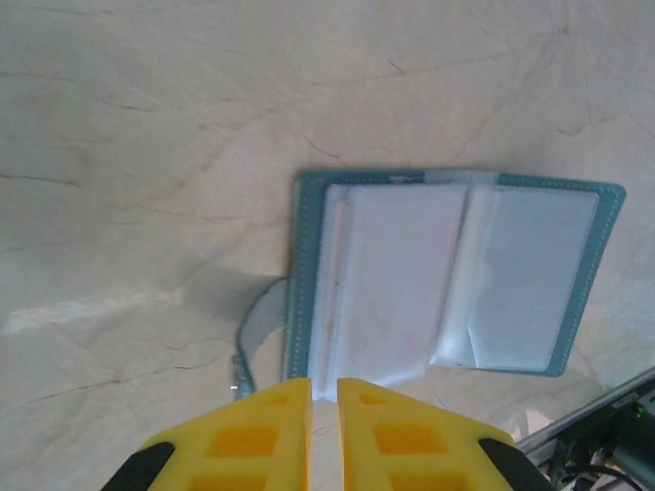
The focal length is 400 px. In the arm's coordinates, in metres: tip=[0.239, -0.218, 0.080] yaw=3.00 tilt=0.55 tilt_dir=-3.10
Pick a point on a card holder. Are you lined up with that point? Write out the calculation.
Card holder: pixel (455, 268)
Spot straight below the gripper: (231, 291)
Error right in the picture ≈ 0.102 m
Error up in the picture ≈ -0.010 m, ignoring height (the point only appears above the landing spot because of the viewpoint)
Picture right, in the arm's axes = (cos(yaw), sin(yaw)) = (cos(3.00), sin(3.00)) = (-0.990, 0.141)
Picture up, in the arm's axes = (-sin(yaw), cos(yaw)) = (-0.141, -0.990)
Move = error right × picture right + error up × picture up = 0.102 × (-0.990, 0.141) + (-0.010) × (-0.141, -0.990) = (-0.100, 0.024) m
Goal = tip + move = (0.239, -0.218) + (-0.100, 0.024) = (0.139, -0.194) m
Distance to move = √((-0.100)² + 0.024²) = 0.103 m
Lined up (within 0.02 m)? 0.103 ≥ 0.02, so no
